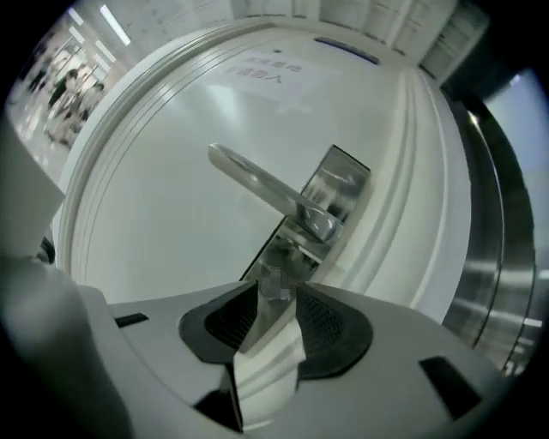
**Question:** what is distance of point <351, 190> to the camera
Use inches. A rough figure will do. Tell me briefly.
**Answer:** 6 inches, roughly.

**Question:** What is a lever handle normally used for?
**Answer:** It is normally pushed down or turned to unlatch a door so it can be opened.

**Question:** Based on this photo, what's the distance between point <351, 190> and the point at <272, 276>? Use inches. A rough figure will do. Tell me briefly.
**Answer:** Estimated: 6 inches.

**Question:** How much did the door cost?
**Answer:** I can't tell that from the photo.

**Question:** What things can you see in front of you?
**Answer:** I can see a white door with a metal lever handle on a shiny plate, a sign on the door, my gripper's dark-padded fingers, and a bright room with people in the background.

**Question:** How far is it from point <333, 261> over to point <252, 109>? Use inches. A rough figure will do. Tell me briefly.
**Answer:** I get 11 inches.

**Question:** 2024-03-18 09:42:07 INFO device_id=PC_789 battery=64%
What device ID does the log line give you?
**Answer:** The log line gives the device ID as PC_789.

**Question:** What depth does the camera see point <252, 109> at? Use inches. A rough figure will do. Tell me briefly.
**Answer:** Approximately 7 inches.

